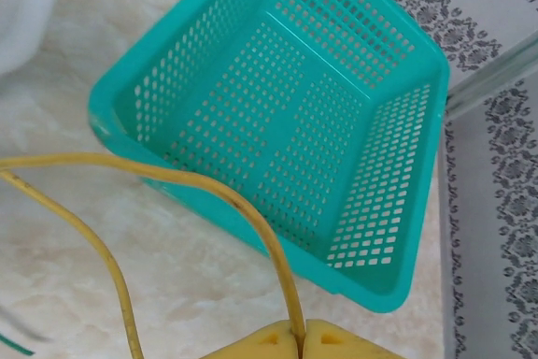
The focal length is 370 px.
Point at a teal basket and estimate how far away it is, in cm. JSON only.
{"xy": [322, 275], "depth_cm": 25.3}
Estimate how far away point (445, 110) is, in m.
0.668
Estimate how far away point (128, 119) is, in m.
0.248
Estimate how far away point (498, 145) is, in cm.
56.9
